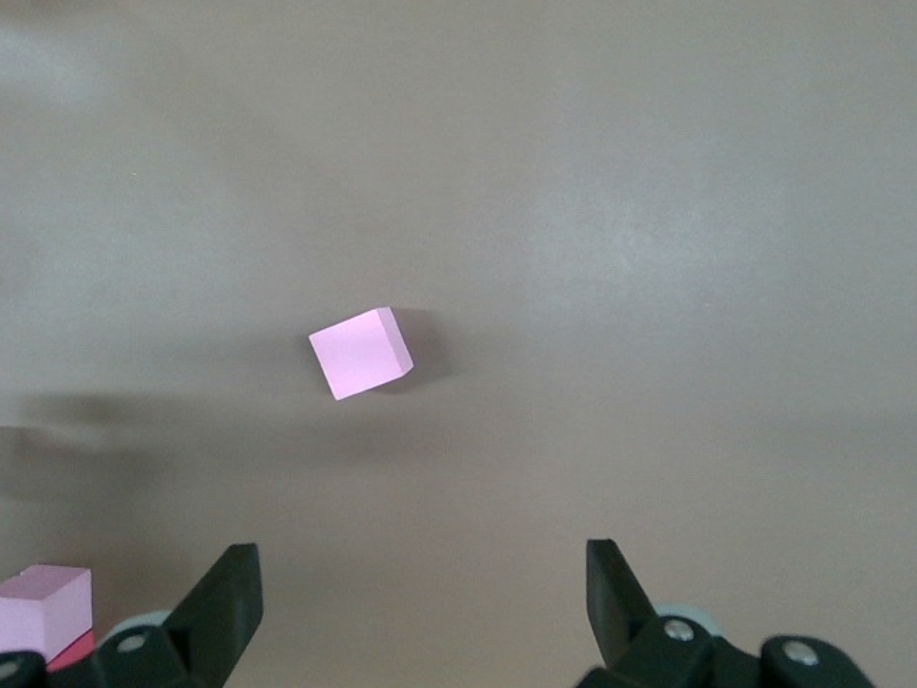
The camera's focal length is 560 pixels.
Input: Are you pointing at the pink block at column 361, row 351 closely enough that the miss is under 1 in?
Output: Nope.
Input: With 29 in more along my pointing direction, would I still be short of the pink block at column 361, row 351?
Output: Nope.
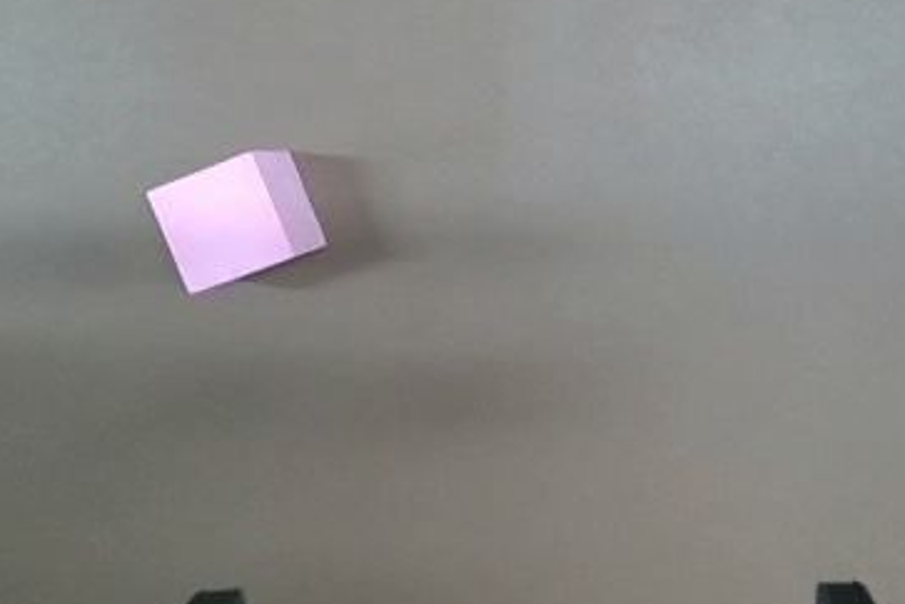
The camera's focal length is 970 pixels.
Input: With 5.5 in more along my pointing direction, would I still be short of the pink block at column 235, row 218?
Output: Yep.
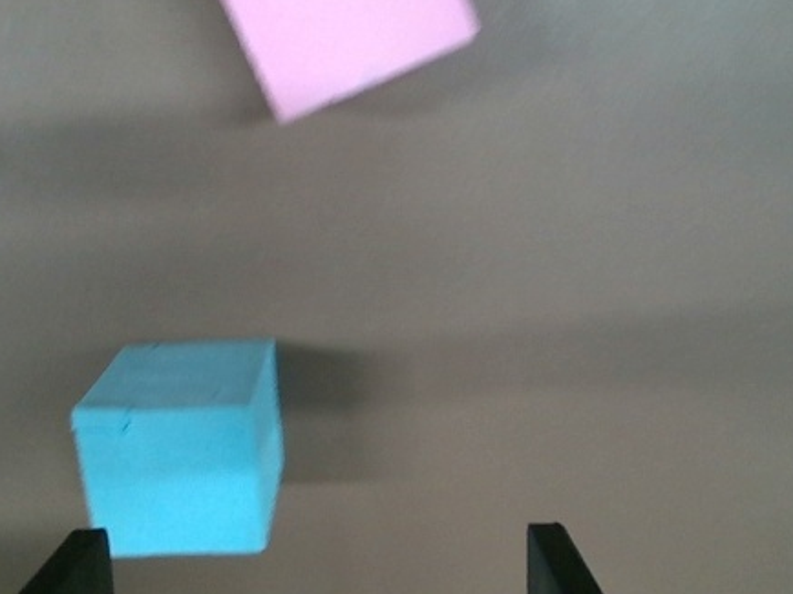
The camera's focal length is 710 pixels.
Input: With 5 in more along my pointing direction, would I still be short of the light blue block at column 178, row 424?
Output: Nope.
